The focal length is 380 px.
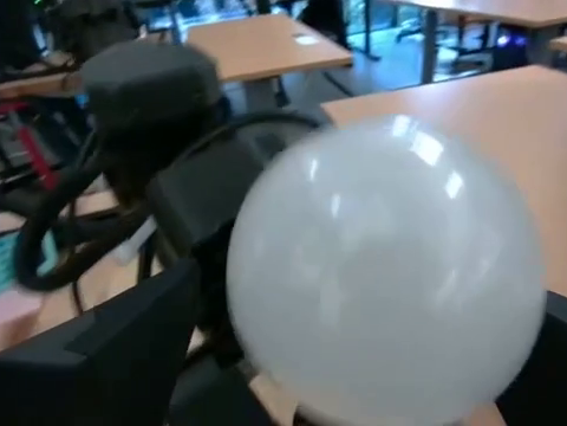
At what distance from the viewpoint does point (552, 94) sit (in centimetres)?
105.9

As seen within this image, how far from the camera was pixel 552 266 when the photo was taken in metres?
0.514

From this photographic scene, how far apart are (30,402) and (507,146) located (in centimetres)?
95.2

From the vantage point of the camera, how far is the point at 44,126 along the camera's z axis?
92.63 inches

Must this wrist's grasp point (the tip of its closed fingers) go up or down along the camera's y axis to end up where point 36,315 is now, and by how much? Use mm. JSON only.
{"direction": "down", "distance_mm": 134}

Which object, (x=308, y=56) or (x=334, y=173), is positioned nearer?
(x=334, y=173)

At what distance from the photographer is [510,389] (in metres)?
0.080

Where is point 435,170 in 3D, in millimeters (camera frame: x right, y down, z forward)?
(26, -7, 64)

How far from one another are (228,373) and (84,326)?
0.093 meters

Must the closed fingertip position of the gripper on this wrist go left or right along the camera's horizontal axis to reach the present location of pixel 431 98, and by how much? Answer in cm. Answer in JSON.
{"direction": "right", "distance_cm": 43.4}

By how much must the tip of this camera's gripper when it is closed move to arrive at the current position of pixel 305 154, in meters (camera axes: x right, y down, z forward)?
(-0.011, -0.029, -0.039)

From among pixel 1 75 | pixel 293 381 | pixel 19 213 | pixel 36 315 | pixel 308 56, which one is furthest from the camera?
pixel 1 75

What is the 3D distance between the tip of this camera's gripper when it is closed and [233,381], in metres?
0.071

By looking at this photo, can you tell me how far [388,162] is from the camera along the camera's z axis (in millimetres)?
65

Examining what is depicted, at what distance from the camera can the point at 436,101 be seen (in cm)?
111.3

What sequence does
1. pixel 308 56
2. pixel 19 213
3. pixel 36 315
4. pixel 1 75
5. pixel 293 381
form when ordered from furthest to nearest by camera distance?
1. pixel 1 75
2. pixel 308 56
3. pixel 19 213
4. pixel 36 315
5. pixel 293 381

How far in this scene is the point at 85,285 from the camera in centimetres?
62.6

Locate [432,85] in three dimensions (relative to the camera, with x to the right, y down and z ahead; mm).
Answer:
(492, -418, 1236)

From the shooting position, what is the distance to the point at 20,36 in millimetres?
2287

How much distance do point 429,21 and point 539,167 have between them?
3.222m

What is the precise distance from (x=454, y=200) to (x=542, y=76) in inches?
57.83

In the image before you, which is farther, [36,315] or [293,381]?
[36,315]

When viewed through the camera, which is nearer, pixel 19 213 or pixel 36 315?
pixel 36 315

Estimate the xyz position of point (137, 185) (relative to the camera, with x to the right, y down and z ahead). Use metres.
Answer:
(-0.070, -0.013, 0.188)

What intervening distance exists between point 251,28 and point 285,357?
10.274 feet

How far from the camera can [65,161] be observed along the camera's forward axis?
2.546 metres

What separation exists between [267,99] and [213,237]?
2.019 m
